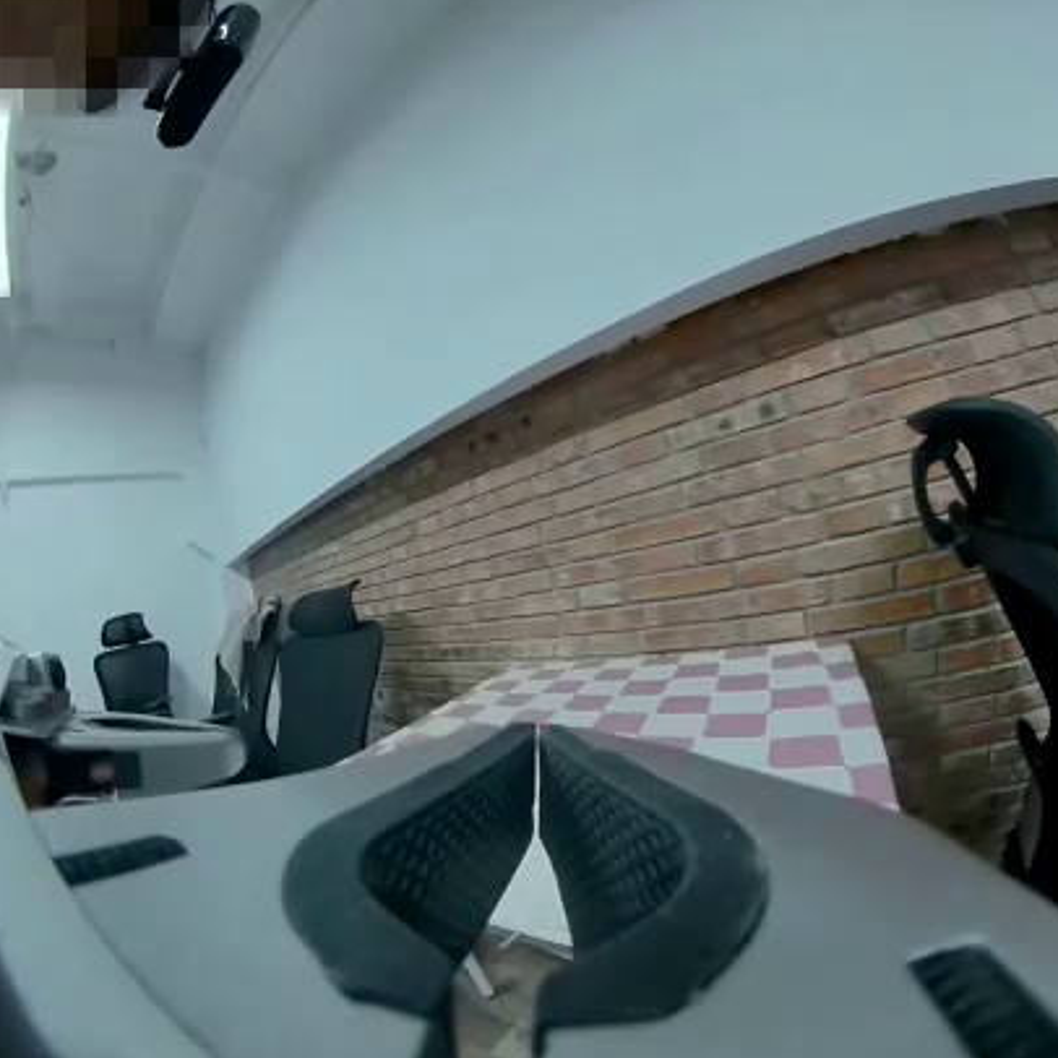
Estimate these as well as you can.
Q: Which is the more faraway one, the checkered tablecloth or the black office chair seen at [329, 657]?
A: The black office chair
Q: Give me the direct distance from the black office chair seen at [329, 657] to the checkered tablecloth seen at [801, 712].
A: Roughly 1259 mm
